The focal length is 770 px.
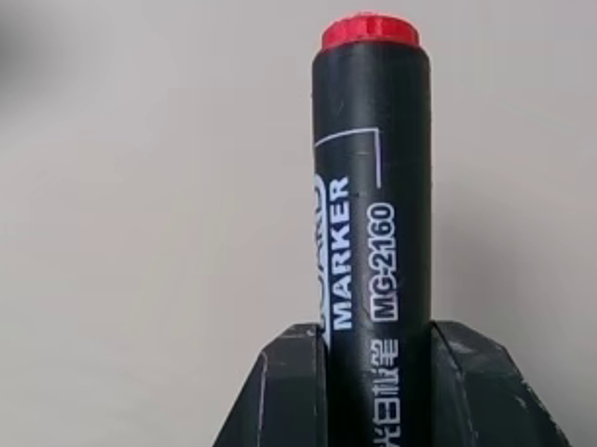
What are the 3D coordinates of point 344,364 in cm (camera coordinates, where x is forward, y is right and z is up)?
(11.1, 0.7, -2.1)

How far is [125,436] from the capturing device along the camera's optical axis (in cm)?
19.4

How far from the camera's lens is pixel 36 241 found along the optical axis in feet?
0.72

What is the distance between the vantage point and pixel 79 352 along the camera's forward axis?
20.4 centimetres

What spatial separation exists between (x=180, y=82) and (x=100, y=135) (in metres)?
0.03

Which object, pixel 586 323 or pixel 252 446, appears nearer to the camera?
pixel 252 446

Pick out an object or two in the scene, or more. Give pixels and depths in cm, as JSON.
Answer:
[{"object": "red marker", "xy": [373, 211], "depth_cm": 11.3}]

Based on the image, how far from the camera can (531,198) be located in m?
0.22

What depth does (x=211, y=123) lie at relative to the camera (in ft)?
0.77

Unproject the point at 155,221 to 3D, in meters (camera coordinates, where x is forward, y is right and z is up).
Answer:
(0.221, -0.041, 0.000)

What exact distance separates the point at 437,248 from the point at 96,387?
10.0 cm

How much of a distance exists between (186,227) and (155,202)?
0.01 metres

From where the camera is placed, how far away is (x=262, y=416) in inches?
3.73

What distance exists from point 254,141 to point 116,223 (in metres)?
0.05

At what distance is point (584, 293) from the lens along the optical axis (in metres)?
0.21

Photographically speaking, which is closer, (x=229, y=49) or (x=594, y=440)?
(x=594, y=440)

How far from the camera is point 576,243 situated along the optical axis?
216mm

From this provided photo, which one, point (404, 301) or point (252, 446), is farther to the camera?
point (404, 301)
